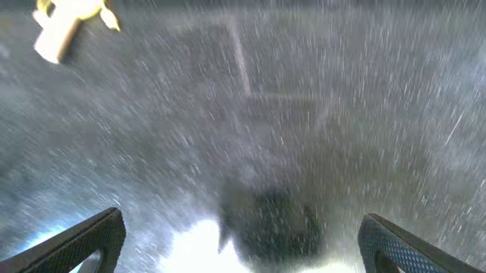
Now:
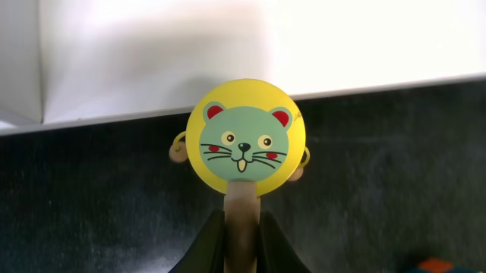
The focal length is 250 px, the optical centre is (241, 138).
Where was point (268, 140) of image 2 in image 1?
out of view
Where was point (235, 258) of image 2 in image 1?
on the gripper
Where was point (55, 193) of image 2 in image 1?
out of view
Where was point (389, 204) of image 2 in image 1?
out of view
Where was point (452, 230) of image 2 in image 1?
out of view
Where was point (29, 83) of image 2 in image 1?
out of view
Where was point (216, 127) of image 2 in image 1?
out of view
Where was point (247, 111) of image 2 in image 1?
out of view
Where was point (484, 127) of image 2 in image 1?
out of view
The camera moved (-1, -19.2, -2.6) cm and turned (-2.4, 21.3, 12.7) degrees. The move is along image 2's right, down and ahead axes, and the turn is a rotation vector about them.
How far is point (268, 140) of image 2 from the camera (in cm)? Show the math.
In image 1: out of view, so can't triangulate
Estimated depth ≈ 10.3 cm
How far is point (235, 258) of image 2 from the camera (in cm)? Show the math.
In image 1: it moves with the camera, so can't triangulate
Estimated depth ≈ 9.2 cm
